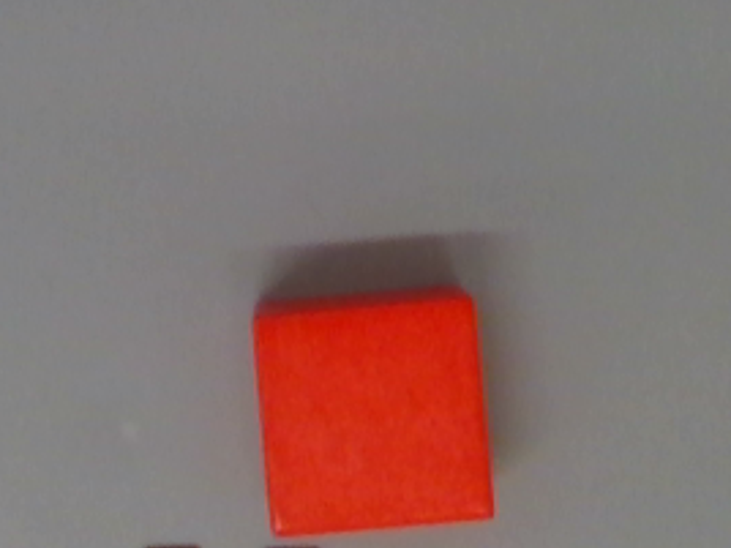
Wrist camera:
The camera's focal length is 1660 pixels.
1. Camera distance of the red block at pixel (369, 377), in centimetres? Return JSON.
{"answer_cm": 33}
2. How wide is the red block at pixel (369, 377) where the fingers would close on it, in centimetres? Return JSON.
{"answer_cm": 4}
